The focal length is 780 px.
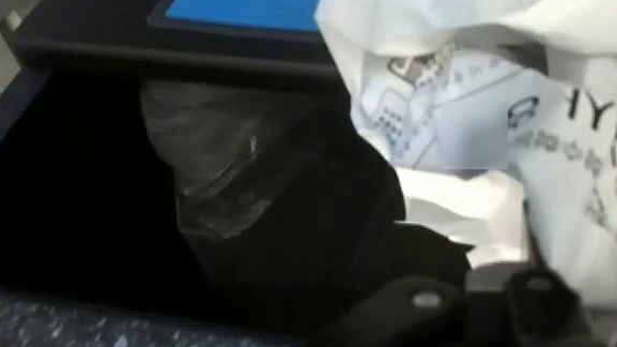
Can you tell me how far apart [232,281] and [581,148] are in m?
0.465

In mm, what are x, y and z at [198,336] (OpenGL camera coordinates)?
(-35, -53, -267)

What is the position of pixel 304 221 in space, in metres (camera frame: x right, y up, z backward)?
(-0.002, -0.035, -0.590)

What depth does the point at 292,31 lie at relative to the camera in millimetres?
382

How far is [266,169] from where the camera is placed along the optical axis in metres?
0.525

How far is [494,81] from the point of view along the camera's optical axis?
144 mm

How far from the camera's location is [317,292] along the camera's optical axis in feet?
2.146

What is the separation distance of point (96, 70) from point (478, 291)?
0.320 metres

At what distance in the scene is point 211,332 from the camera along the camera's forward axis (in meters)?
0.268

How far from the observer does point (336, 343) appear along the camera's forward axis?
11.2 cm

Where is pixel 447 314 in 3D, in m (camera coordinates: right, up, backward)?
(0.021, -0.021, -0.117)

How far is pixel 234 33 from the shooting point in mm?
389

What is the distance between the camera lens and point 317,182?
58.2 cm

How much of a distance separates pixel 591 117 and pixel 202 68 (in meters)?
0.275

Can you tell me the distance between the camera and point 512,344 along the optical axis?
10.7 centimetres

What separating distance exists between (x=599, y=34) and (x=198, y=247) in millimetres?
433
